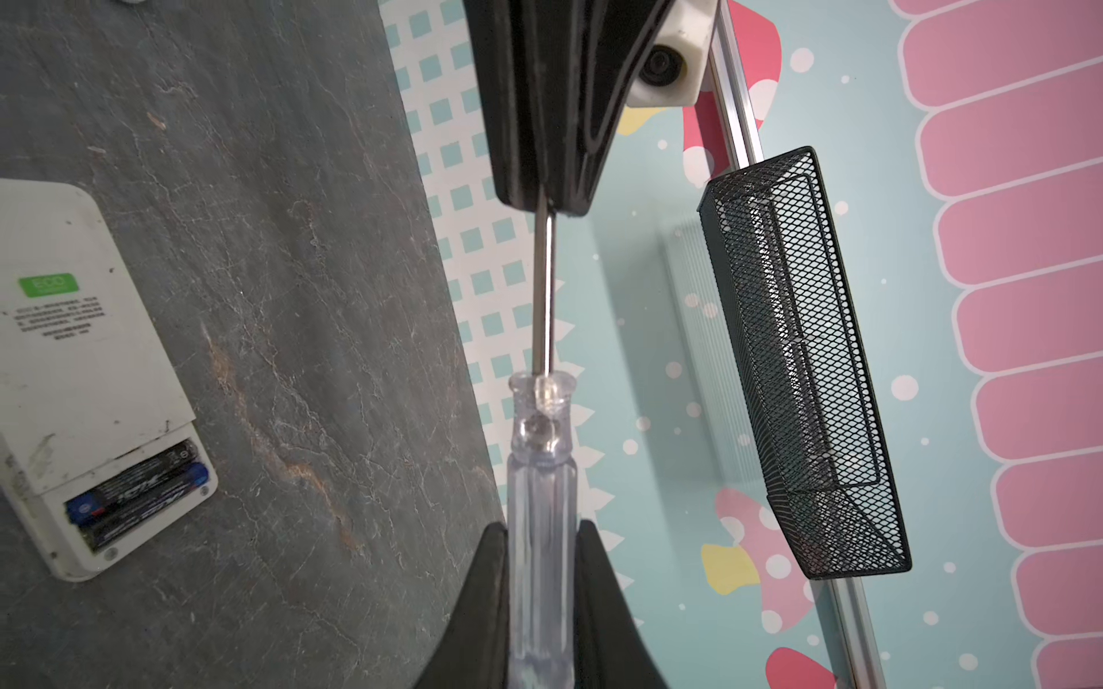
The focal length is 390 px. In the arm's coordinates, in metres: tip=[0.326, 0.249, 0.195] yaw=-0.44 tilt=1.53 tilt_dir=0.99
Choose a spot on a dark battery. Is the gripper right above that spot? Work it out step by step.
Dark battery: pixel (155, 469)
Going straight down, the gripper lands: left of the picture
Gap right in the picture: about -0.007 m (measured parallel to the ground, though from here the point appears right of the landing spot)
Gap up in the picture: about 0.057 m
Picture right, in the arm's axes = (cos(yaw), sin(yaw)) = (cos(-0.44), sin(-0.44)) = (0.905, -0.426)
Picture up, in the arm's axes = (-sin(yaw), cos(yaw)) = (0.426, 0.905)
Move = gap right * picture right + gap up * picture up = -0.007 * (0.905, -0.426) + 0.057 * (0.426, 0.905) = (0.018, 0.055) m
Goal = tip + move = (0.326, 0.249) + (0.018, 0.055) = (0.344, 0.304) m
Distance to move = sqrt(0.018^2 + 0.055^2) = 0.058 m
Lined up (within 0.02 m)? 0.058 >= 0.02, so no
